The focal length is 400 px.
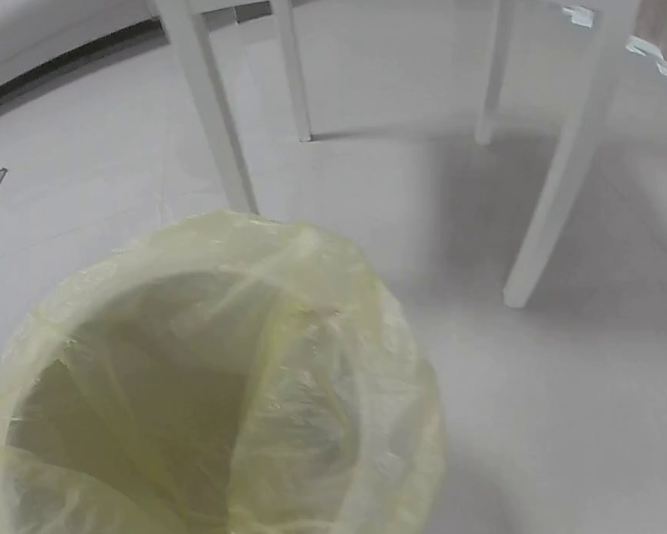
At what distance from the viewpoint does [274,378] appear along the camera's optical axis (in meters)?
0.210

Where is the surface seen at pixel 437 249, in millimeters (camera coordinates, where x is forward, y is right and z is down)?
(580, 147, -27)

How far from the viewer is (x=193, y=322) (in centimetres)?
25.5

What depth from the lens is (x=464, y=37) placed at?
1.152 meters

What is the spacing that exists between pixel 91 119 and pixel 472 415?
121.3 cm

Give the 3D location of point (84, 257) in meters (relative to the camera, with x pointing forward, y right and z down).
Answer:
(0.639, -0.440, -0.037)

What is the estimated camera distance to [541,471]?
0.371 meters

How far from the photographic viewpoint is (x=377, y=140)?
776 millimetres

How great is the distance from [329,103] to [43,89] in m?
1.314

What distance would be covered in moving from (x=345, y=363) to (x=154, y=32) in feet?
5.902

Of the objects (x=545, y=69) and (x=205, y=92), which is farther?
(x=545, y=69)

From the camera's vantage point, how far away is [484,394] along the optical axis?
1.421 feet

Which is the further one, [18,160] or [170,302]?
[18,160]

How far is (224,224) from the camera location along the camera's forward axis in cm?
24.6

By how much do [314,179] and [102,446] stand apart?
56.4 cm

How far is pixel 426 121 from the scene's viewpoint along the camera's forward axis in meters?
0.815

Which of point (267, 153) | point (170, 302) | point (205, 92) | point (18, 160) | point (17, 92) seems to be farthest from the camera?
point (17, 92)

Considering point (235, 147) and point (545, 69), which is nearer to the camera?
point (235, 147)

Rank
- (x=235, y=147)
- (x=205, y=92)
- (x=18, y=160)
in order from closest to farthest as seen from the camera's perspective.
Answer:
(x=205, y=92) → (x=235, y=147) → (x=18, y=160)

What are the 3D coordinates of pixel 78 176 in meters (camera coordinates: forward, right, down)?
(0.835, -0.581, -0.243)

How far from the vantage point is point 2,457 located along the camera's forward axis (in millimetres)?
157

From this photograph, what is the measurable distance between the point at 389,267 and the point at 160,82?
992mm

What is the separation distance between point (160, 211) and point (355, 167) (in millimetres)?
354
